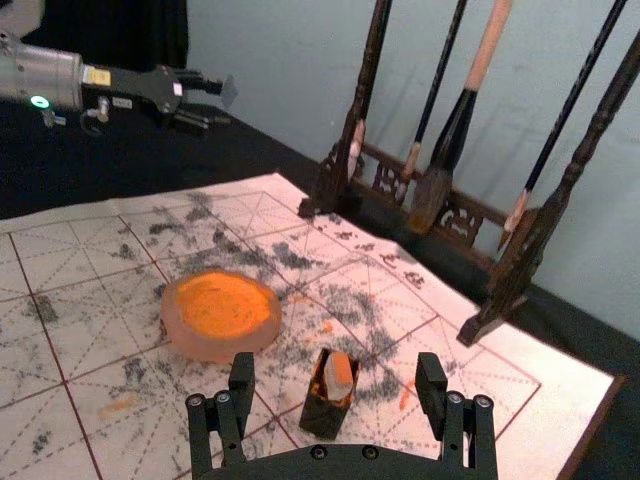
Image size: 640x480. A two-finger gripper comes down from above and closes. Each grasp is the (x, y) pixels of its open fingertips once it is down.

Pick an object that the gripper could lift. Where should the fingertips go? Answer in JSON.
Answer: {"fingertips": [[288, 411], [374, 373]]}

